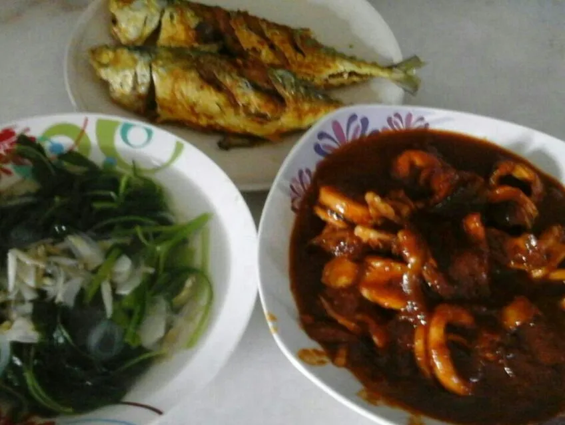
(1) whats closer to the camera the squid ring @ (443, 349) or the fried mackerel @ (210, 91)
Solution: the squid ring
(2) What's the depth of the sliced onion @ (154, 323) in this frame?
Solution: 0.463m
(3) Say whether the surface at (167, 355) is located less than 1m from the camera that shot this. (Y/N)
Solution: Y
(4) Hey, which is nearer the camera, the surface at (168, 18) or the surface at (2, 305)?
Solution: the surface at (2, 305)
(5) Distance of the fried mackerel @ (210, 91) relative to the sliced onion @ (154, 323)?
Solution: 0.174m
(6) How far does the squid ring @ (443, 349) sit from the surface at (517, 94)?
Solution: 0.258m
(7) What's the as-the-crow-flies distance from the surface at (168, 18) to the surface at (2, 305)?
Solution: 0.246m
